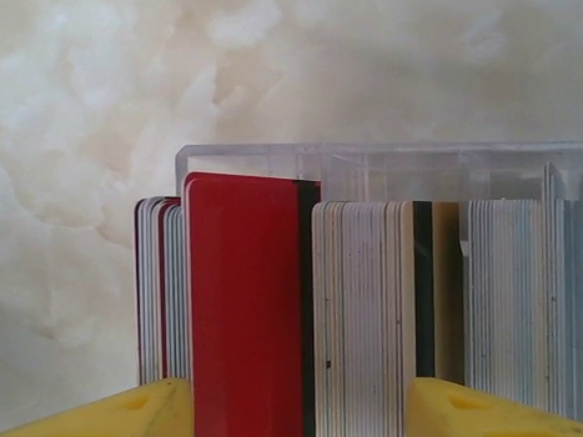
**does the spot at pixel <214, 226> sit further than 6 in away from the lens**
No

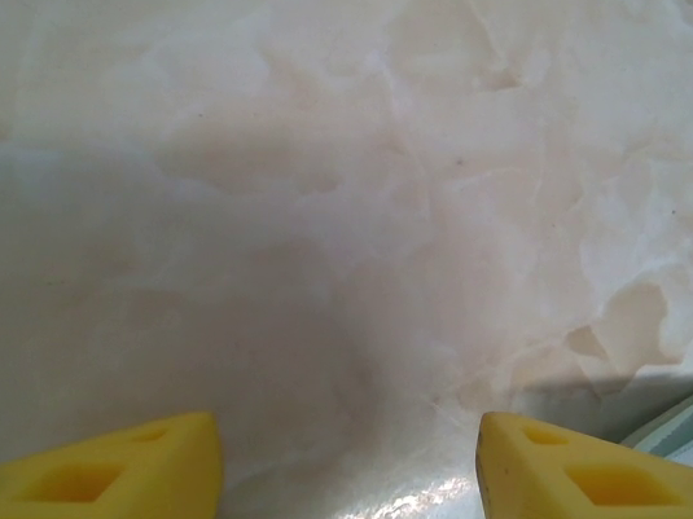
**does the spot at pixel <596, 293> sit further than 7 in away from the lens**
No

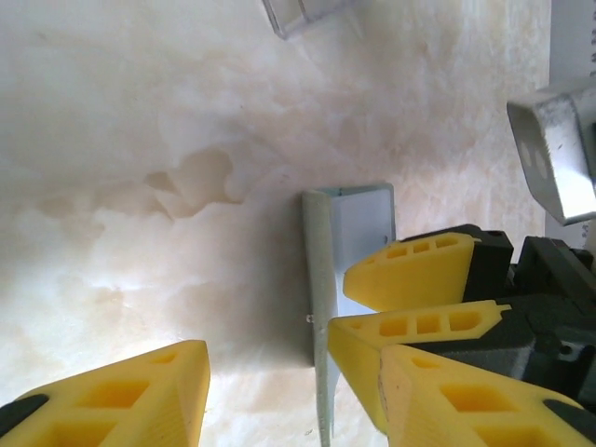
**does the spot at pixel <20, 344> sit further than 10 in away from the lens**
No

